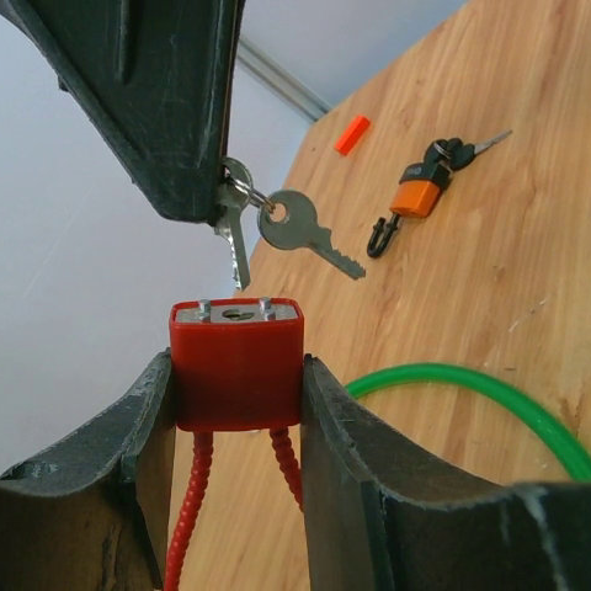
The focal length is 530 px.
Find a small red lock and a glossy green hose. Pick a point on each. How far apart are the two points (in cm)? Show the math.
Small red lock: pixel (238, 337), depth ≈ 12.8 cm
Glossy green hose: pixel (419, 372), depth ≈ 33.4 cm
Gap in the image plane ≈ 11.5 cm
Depth gap = 33.4 - 12.8 = 20.6 cm
Distance = √(gap in the image plane² + depth gap²) = √(11.5² + 20.6²) = 23.6 cm
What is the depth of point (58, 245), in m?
0.67
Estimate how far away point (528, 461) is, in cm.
25.2
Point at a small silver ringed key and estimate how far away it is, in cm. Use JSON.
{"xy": [296, 233], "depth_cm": 13.4}
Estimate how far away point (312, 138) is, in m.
0.82
